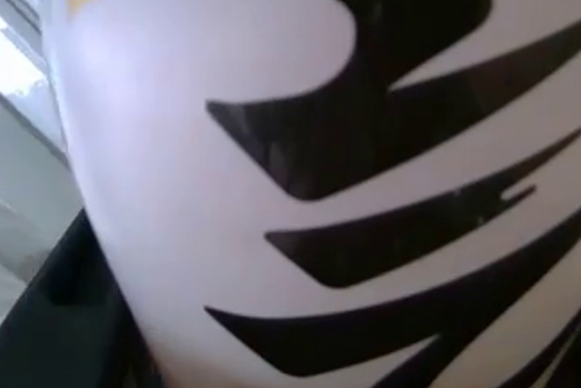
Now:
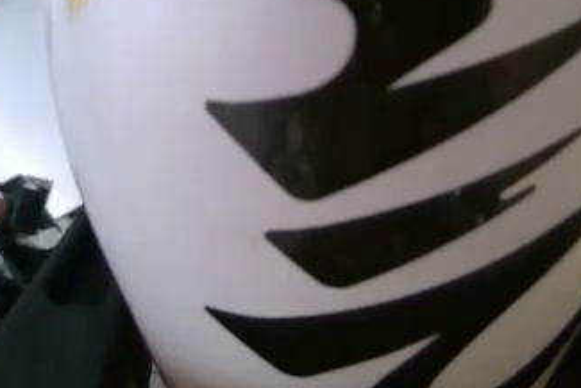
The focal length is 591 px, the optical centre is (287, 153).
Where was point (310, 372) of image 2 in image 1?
on the gripper
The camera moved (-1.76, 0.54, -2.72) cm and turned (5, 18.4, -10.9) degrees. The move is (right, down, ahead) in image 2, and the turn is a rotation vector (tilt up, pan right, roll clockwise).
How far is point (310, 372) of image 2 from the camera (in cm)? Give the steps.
Same point in image 1: it moves with the camera, so can't triangulate
Estimated depth ≈ 6.6 cm
